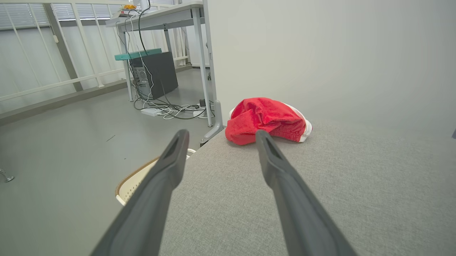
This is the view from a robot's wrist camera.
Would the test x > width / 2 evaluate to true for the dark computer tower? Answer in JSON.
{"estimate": "no"}
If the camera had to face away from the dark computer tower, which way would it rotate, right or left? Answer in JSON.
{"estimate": "right"}
